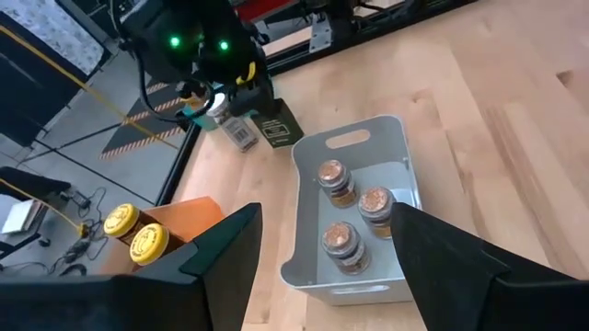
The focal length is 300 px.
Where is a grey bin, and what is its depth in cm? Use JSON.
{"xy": [308, 165], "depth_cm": 40.1}
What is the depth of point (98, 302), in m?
0.036
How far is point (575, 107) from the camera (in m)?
0.337
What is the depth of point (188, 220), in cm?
46.5
